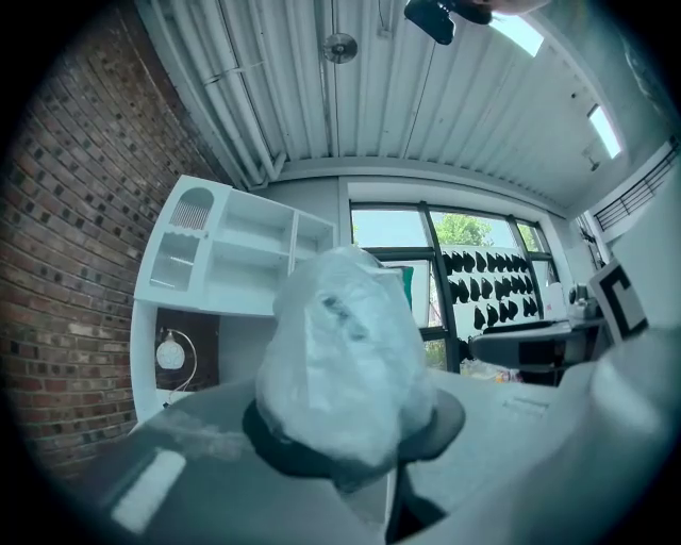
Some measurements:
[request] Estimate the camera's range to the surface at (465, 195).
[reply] 1.6 meters
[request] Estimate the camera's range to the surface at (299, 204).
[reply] 1.5 meters
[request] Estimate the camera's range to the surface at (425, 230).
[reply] 1.7 meters
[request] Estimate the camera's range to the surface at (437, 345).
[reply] 1.4 meters
